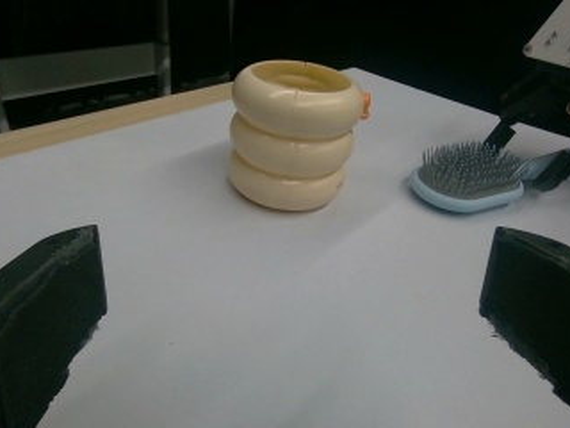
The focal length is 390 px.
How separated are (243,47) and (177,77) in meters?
0.808

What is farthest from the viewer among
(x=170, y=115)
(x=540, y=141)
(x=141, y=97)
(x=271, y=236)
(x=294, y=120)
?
(x=141, y=97)

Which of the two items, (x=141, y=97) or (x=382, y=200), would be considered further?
(x=141, y=97)

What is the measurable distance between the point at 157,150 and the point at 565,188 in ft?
1.436

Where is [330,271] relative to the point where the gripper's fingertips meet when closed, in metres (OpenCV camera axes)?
(0.030, 0.033, 0.160)

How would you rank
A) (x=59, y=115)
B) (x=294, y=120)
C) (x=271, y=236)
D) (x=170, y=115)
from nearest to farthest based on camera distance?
1. (x=294, y=120)
2. (x=271, y=236)
3. (x=170, y=115)
4. (x=59, y=115)

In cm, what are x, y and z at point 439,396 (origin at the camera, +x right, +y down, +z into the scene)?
(8.1, 9.6, 20.8)

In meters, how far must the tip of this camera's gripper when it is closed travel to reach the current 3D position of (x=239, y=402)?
0.112

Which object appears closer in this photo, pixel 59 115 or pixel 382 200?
pixel 382 200

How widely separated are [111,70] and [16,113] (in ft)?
1.681

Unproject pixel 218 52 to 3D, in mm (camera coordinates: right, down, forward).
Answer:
(-428, -1026, 2430)

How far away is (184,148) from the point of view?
0.389 m

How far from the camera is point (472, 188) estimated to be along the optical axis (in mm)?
359

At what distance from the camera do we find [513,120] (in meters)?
0.415

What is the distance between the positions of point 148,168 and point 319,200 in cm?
15.9

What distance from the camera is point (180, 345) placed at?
0.673ft

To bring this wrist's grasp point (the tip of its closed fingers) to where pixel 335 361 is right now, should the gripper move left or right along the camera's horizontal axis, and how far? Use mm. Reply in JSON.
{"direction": "right", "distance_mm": 26}

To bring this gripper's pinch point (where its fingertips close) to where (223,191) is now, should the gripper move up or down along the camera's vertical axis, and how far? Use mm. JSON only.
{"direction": "up", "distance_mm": 27}

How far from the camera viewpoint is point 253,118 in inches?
11.03

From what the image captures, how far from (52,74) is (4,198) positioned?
146.1 cm

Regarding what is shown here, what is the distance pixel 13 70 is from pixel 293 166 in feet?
5.011

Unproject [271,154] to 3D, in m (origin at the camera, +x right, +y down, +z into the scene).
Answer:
(-0.011, -0.044, 0.288)

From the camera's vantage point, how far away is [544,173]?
382 millimetres

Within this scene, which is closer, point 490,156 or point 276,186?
point 276,186

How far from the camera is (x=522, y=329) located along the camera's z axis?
0.270ft

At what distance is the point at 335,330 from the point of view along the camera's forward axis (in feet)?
0.760

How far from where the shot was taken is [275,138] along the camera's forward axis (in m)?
0.284
